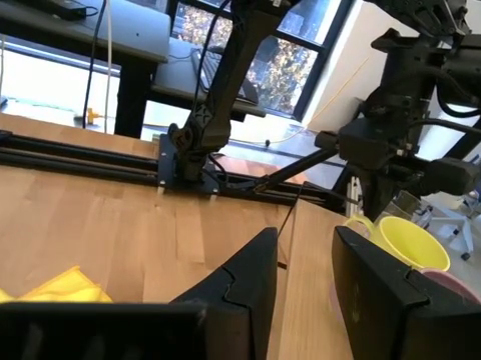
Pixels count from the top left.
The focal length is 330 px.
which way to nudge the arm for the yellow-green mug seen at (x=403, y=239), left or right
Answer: Should be right.
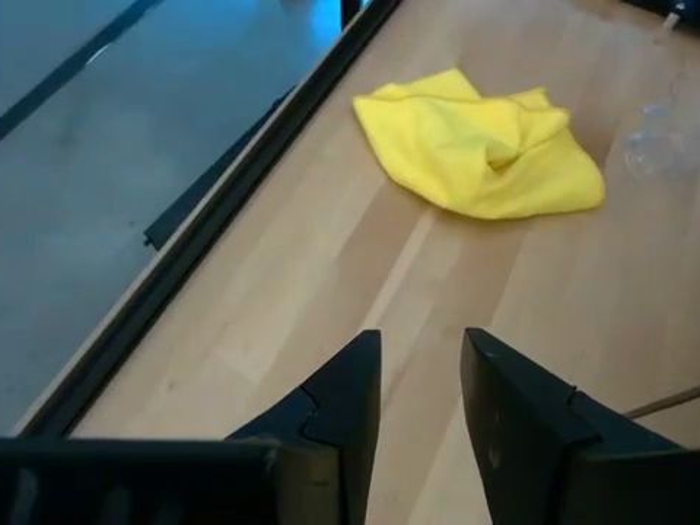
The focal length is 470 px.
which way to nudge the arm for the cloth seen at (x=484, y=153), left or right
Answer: Should be right.
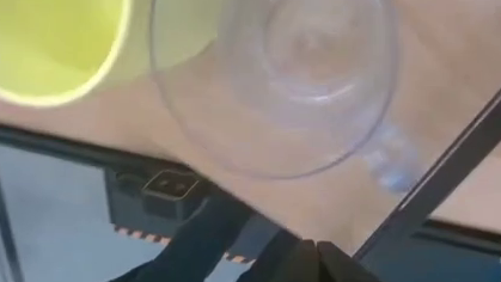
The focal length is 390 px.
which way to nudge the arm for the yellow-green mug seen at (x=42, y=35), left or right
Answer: Should be left.
